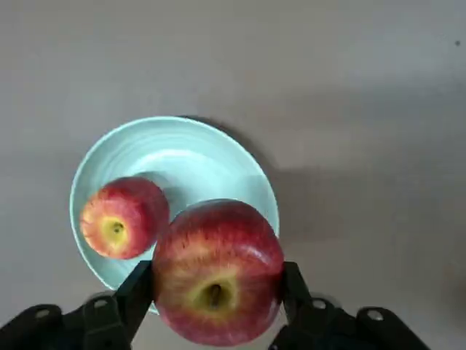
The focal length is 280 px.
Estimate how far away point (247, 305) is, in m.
0.138
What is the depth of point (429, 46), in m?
0.232
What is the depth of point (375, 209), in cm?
26.7
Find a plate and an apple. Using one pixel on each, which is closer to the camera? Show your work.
Plate: pixel (198, 164), depth ≈ 26.4 cm
Apple: pixel (217, 260), depth ≈ 13.4 cm
Compare the depths: 13.4 < 26.4
Closer to the camera: apple
